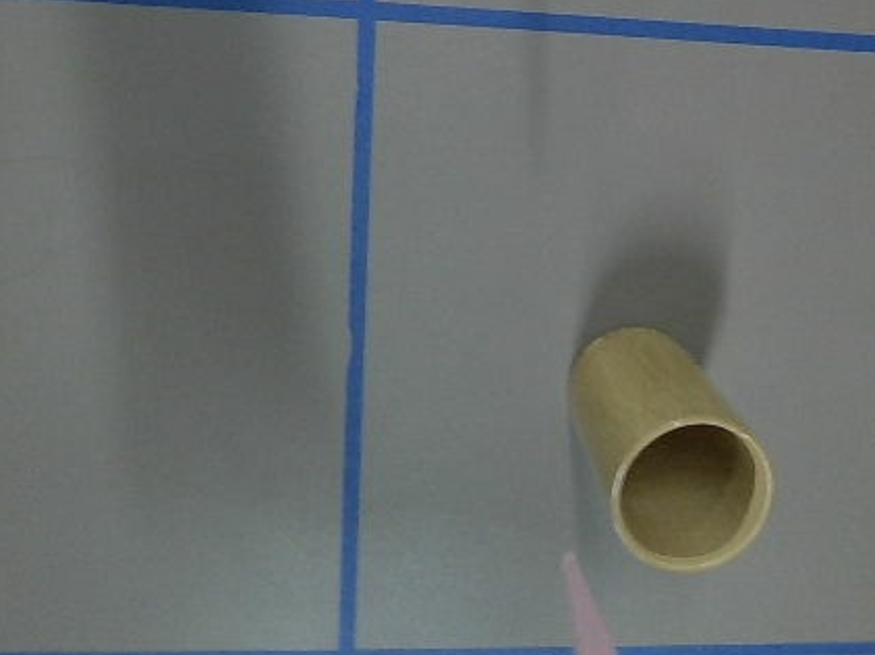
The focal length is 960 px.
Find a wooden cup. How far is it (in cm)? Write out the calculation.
Pixel: (681, 467)
Opposite edges: (630, 327), (717, 564)
Span in pixels = √((717 − 630)² + (564 − 327)²) = 252 px
Physical span ≈ 14.0 cm
Distance = focal length × physical span ÷ span in pixels = 960 × 14.0 ÷ 252 = 53.3 cm
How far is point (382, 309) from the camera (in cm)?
55.9
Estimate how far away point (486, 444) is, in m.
0.58
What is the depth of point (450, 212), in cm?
55.3
